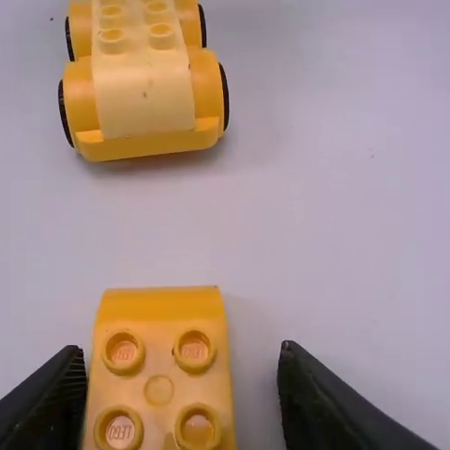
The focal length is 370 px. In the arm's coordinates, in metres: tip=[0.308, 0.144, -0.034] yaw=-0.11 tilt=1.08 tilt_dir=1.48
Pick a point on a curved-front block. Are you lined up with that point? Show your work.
Curved-front block: at (158, 376)
Where the gripper would land, going straight down: (180, 364)
Gap right in the picture ≈ -0.004 m
Gap up in the picture ≈ -0.007 m
Picture right, in the arm's axes = (cos(yaw), sin(yaw)) = (cos(-0.11), sin(-0.11)) = (0.994, -0.110)
Picture up, in the arm's axes = (-sin(yaw), cos(yaw)) = (0.110, 0.994)
Move = gap right × picture right + gap up × picture up = -0.004 × (0.994, -0.110) + (-0.007) × (0.110, 0.994) = (-0.005, -0.007) m
New position = tip + move = (0.308, 0.144) + (-0.005, -0.007) = (0.303, 0.137) m
Distance to move = √((-0.005)² + (-0.007)²) = 0.009 m
Lined up (within 0.02 m)? 0.009 < 0.02, so yes
